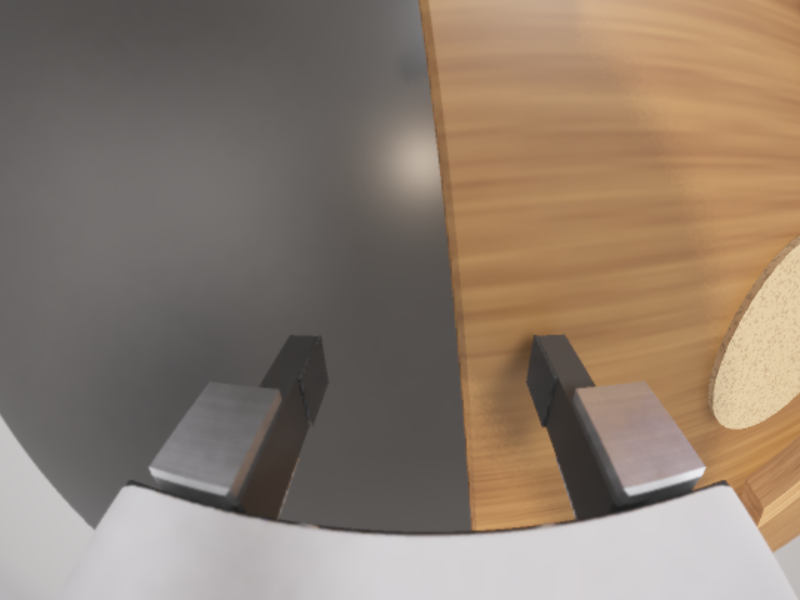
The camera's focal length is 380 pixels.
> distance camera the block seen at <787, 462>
13.6 centimetres.
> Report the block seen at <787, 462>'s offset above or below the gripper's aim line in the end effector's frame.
Down by 10.4 centimetres.
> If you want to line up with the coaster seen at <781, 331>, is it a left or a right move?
Right.
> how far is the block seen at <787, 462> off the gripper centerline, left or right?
Right by 23.6 centimetres.
